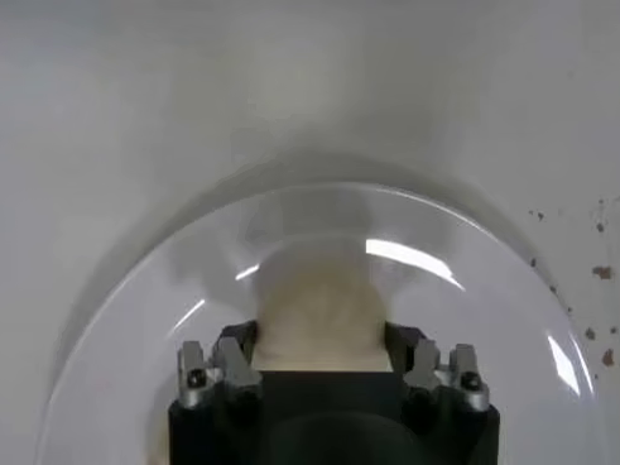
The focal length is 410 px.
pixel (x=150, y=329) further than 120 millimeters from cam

yes

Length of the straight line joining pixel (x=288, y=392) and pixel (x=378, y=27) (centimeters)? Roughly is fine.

22

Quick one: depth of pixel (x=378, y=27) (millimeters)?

259

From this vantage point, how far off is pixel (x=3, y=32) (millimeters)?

234

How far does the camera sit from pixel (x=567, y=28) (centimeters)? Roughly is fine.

27

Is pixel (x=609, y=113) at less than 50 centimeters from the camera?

yes

